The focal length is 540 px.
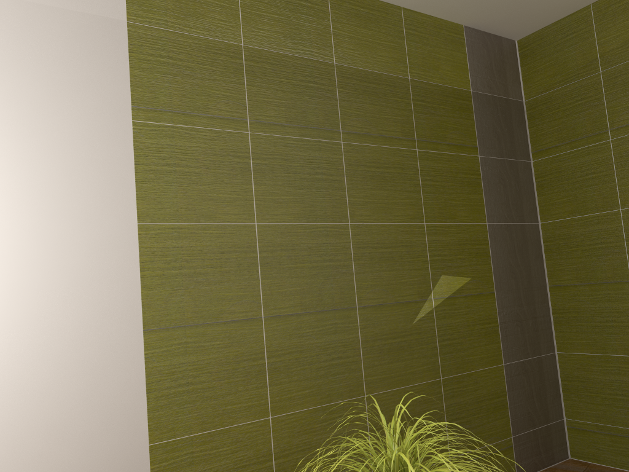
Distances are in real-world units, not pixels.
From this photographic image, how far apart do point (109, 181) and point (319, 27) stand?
1350 mm

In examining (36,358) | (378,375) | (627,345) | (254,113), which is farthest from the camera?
(627,345)

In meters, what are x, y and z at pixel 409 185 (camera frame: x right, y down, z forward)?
(0.52, -0.27, 2.97)

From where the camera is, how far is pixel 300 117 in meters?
2.62

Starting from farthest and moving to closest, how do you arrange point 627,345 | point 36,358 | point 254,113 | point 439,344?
point 627,345 > point 439,344 > point 254,113 > point 36,358

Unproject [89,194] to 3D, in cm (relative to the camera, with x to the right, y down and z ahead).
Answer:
(-84, -16, 204)

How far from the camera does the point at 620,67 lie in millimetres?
3138

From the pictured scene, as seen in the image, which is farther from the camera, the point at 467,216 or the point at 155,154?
the point at 467,216

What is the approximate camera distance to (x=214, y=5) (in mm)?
2444

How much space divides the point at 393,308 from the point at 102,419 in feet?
4.78

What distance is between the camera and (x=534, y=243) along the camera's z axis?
11.5 ft

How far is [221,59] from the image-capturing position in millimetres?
2427

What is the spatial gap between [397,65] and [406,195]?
74 cm

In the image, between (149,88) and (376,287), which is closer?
(149,88)

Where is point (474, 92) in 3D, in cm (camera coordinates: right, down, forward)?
(99, -89, 339)

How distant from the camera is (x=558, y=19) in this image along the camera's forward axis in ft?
11.3

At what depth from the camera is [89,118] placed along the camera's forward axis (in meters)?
2.08

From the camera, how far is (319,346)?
2.51 m

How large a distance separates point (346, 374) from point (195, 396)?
0.75 meters

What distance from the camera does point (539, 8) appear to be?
10.8 ft

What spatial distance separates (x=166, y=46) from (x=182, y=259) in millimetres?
899

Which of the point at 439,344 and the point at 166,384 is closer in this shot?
the point at 166,384

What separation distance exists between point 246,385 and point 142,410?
1.43 ft
